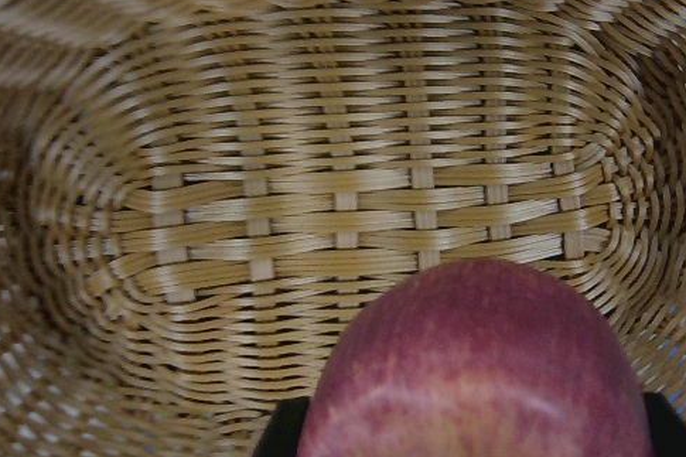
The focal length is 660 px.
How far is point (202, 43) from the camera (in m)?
0.24
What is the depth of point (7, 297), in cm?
25.2
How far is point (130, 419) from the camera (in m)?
0.26
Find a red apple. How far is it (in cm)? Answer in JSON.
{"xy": [477, 401], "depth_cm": 10.7}
